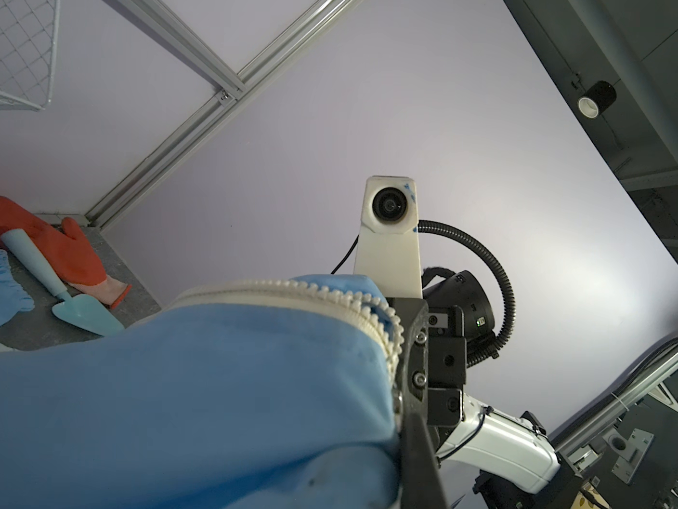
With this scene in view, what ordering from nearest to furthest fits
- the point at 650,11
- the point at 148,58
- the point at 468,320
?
the point at 468,320, the point at 148,58, the point at 650,11

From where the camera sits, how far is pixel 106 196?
2.420ft

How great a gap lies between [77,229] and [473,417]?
0.704 meters

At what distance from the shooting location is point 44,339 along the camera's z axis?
49.9cm

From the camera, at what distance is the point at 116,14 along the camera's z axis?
0.459 meters

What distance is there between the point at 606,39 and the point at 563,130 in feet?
5.309

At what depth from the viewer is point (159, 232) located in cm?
75.9

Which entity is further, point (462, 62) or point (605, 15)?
point (605, 15)

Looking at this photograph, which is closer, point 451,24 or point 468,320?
point 468,320

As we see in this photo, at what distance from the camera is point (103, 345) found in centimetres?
9.0

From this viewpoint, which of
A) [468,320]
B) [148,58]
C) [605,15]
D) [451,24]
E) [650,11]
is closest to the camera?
[468,320]

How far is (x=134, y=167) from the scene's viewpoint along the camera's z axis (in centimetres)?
71.9

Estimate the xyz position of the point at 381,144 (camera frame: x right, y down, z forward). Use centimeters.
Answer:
(9.6, -22.1, 69.0)

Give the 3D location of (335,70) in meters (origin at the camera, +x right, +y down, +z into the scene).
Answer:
(-0.002, -0.360, 0.681)

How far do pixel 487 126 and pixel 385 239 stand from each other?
61.9 cm

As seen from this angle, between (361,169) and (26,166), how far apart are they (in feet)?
1.779

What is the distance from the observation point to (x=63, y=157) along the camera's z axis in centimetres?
59.3

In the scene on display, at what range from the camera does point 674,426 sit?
1.890ft

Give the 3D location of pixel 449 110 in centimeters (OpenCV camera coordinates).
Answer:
(24.1, -28.8, 66.6)

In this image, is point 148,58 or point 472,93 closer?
point 148,58

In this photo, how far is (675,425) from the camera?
1.887ft

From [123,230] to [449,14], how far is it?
0.809 meters

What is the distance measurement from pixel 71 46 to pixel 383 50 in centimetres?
49.9
